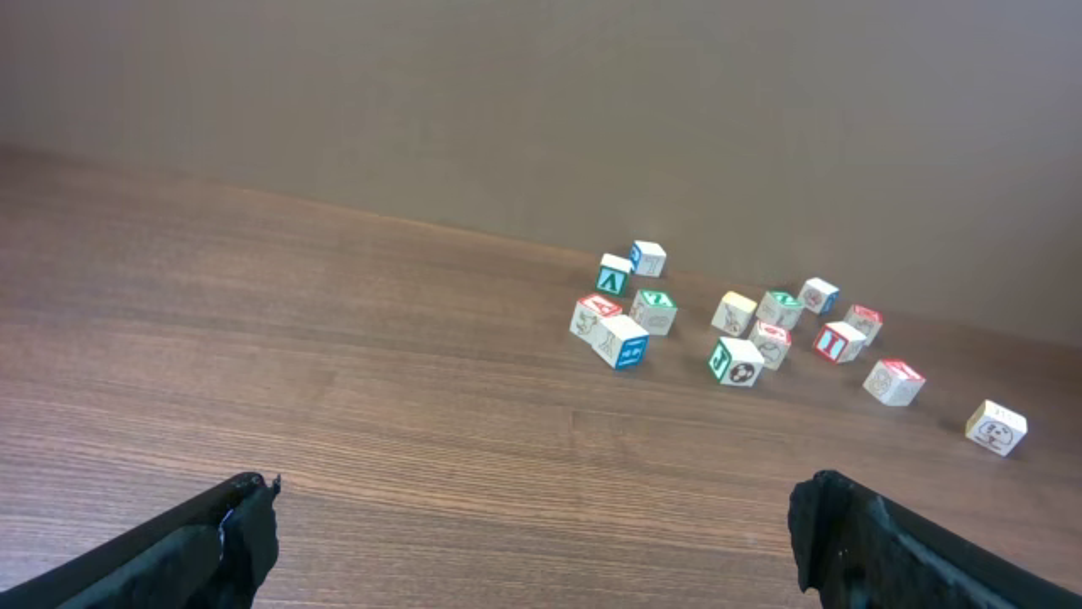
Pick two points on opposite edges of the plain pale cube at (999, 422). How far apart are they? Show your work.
Actual size ≈ 3.7 cm
Opposite edges: (986, 447), (1007, 408)
Size in pixels = sqrt((1007 - 986)^2 + (447 - 408)^2) = 44 px
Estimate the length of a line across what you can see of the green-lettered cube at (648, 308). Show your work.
Actual size ≈ 4.0 cm
Opposite edges: (633, 301), (672, 320)
Size in pixels = sqrt((672 - 633)^2 + (320 - 301)^2) = 43 px
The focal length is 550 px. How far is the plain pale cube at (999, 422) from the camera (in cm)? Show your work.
Depth = focal length * actual size / size in pixels = 550 * 3.7 / 44 = 46.2 cm
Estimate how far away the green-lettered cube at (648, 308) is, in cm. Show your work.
Depth = focal length * actual size / size in pixels = 550 * 4.0 / 43 = 51.2 cm
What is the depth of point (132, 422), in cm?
30.2
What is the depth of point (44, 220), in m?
0.449
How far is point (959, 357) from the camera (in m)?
0.616
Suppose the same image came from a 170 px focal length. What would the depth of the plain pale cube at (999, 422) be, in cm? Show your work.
Depth = focal length * actual size / size in pixels = 170 * 3.7 / 44 = 14.3 cm
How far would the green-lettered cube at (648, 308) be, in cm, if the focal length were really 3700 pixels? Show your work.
Depth = focal length * actual size / size in pixels = 3700 * 4.0 / 43 = 344.2 cm
